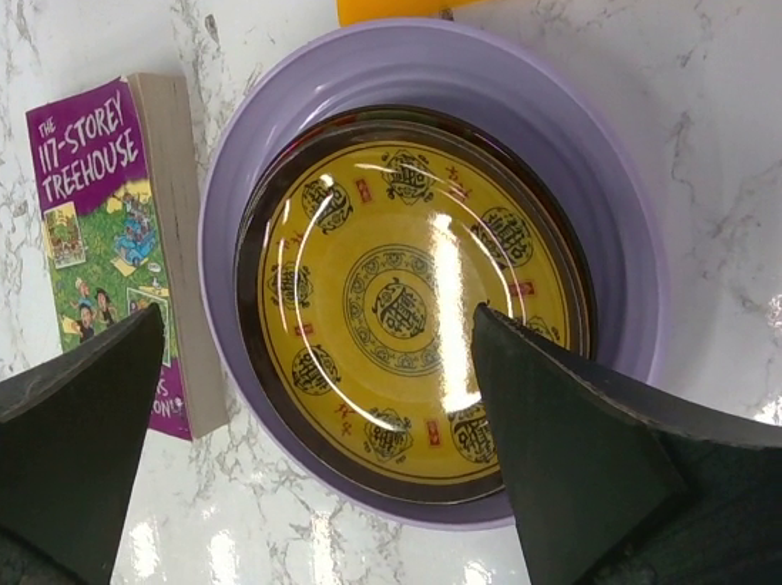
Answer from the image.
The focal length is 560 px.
Tell me the gap between the fingertips and the dark red plate at pixel column 252, row 238. [inches]
about 4.4 in

How far laterally do the gripper fingers have to travel to be aligned with the yellow patterned plate at pixel column 419, row 308? [inches]
right 1.6 in

Operator check: the large lavender plate at pixel column 611, row 201 left or right of TCP?
right

Depth estimate for the large lavender plate at pixel column 611, row 201, please. [inches]
about 7.0 in

